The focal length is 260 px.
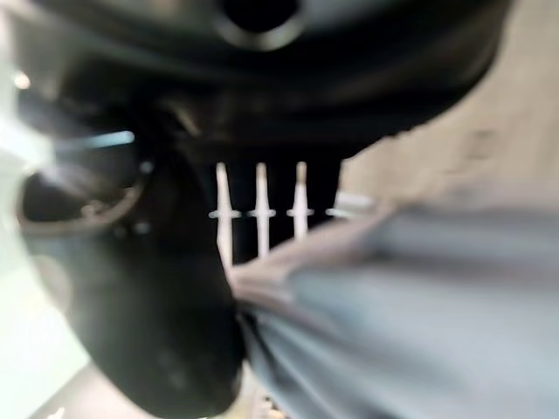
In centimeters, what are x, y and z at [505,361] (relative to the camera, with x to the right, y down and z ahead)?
(5.6, 3.5, 6.4)

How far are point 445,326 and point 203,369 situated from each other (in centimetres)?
6.4

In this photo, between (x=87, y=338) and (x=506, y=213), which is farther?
(x=506, y=213)

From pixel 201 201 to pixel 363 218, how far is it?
0.118m

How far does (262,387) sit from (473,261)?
7.2 centimetres

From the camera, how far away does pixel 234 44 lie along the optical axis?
0.162 ft

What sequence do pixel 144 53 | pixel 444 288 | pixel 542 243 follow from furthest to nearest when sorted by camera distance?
pixel 542 243, pixel 444 288, pixel 144 53

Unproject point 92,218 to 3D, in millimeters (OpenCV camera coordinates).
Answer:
(-39, 0, 56)

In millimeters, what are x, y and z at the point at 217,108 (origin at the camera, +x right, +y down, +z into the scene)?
(-15, -26, 63)

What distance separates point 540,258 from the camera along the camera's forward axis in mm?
78

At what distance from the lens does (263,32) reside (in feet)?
0.161

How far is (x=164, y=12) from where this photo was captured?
7.2 cm

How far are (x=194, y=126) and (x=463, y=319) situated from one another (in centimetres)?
8.7

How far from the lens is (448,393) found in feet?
0.209

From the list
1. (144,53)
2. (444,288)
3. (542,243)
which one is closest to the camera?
(144,53)

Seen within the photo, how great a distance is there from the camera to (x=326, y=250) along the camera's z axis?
0.280 feet

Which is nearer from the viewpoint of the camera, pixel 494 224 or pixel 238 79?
pixel 238 79

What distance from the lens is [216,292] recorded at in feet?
0.224

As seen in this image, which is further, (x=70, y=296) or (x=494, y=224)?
(x=494, y=224)

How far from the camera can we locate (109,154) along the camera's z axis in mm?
61

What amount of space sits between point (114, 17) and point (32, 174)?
47 mm

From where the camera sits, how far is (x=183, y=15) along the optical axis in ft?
0.239

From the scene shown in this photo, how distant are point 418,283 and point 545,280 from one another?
0.035m
